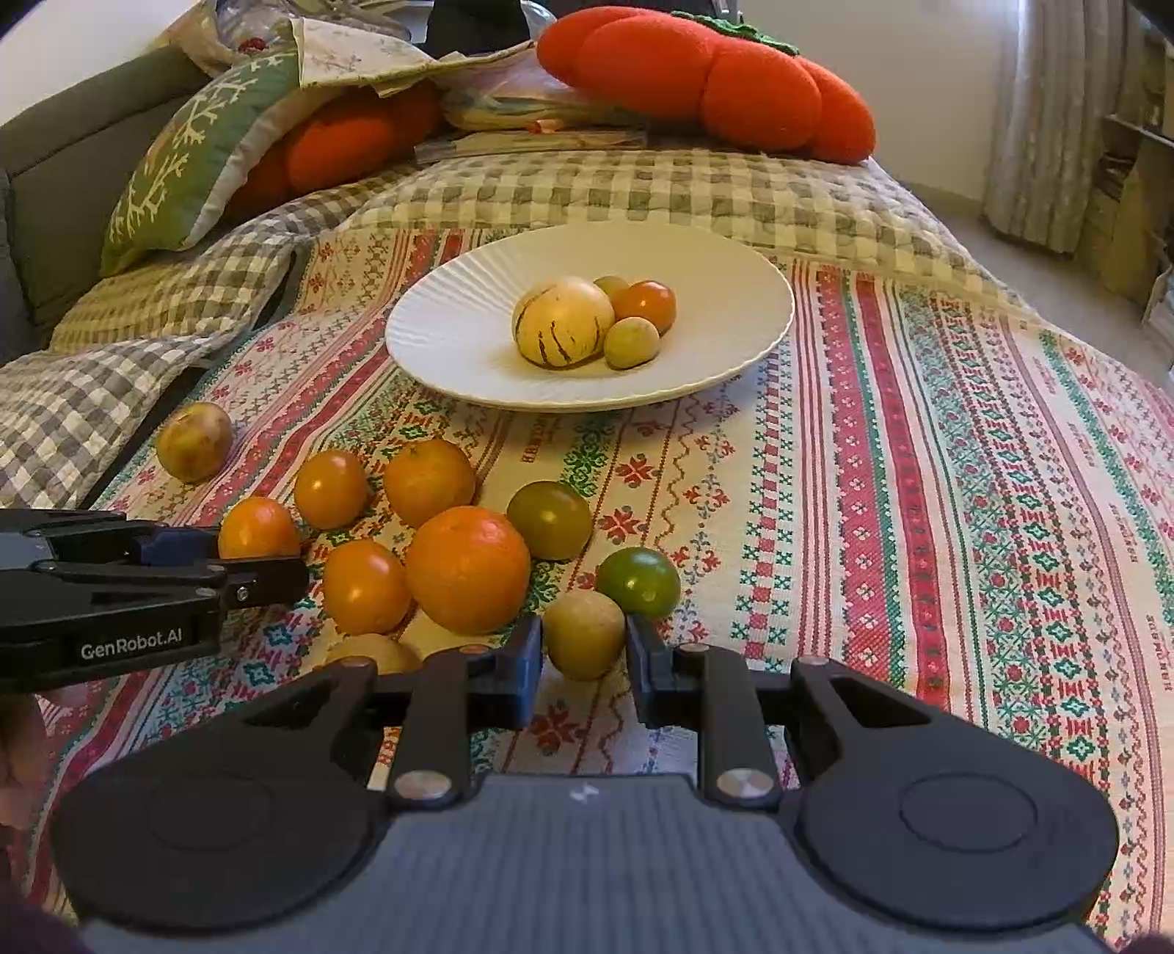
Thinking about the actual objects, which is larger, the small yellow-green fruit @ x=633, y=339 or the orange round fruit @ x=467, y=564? The orange round fruit
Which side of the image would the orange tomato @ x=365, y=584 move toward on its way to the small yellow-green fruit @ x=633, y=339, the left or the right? Right
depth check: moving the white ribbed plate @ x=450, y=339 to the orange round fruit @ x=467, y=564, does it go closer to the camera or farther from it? Closer
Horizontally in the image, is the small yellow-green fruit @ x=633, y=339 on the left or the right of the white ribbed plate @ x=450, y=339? Right
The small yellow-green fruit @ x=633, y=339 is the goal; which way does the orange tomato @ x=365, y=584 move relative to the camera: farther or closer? Farther
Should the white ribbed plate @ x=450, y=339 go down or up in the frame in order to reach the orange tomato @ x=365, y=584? Down
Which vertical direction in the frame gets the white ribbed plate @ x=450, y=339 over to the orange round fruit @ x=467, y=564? Down
